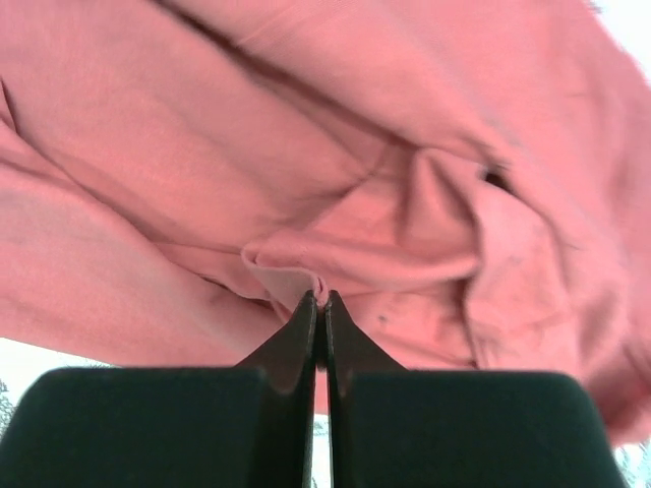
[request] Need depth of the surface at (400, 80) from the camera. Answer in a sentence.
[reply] Relative to the camera, the surface at (400, 80) sits at a depth of 14.9 centimetres.
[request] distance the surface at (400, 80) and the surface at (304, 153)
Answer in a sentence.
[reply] Between the surface at (400, 80) and the surface at (304, 153), the distance is 5.8 centimetres.
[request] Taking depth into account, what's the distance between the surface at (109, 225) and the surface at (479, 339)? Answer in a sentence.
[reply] Measured in 3D, the distance from the surface at (109, 225) to the surface at (479, 339) is 19.4 centimetres.
